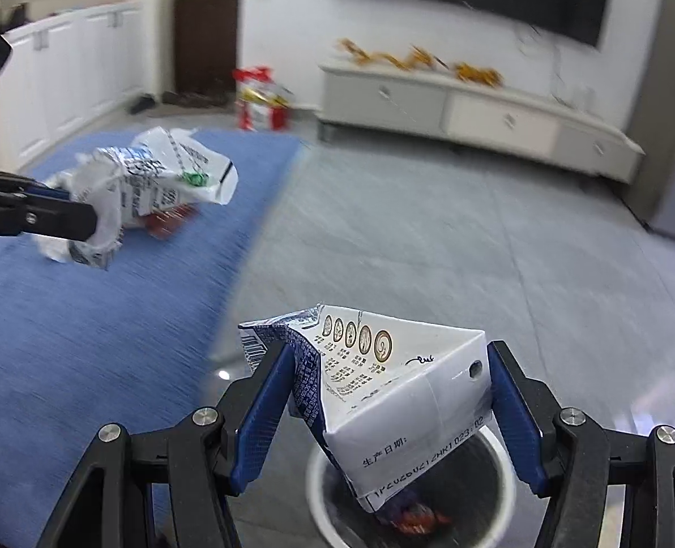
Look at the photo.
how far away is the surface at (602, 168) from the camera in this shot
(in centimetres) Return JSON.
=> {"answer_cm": 144.9}
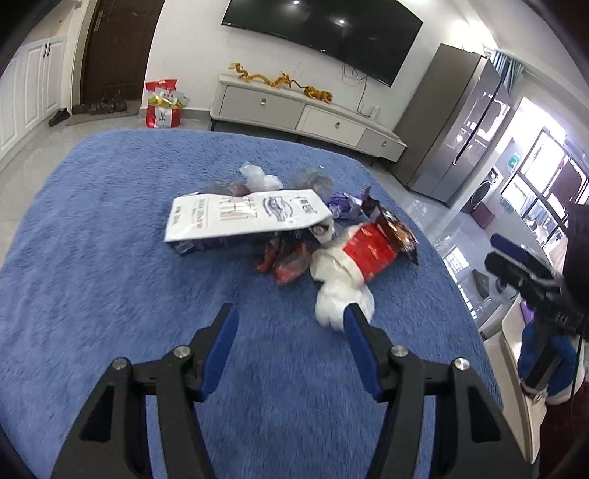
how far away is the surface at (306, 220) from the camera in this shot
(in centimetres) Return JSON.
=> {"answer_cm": 17.5}
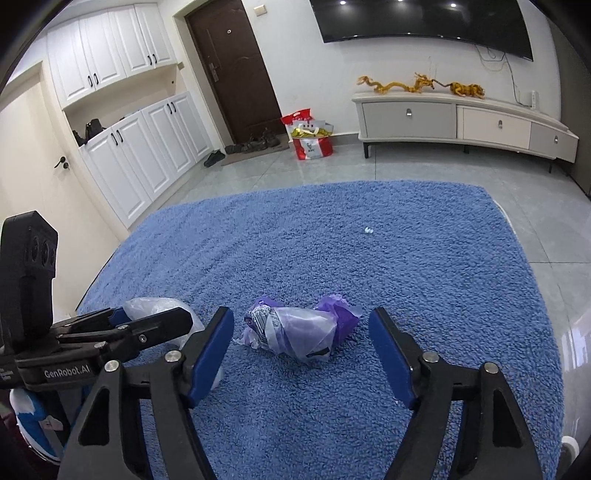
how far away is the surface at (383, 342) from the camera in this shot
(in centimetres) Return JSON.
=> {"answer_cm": 8.7}
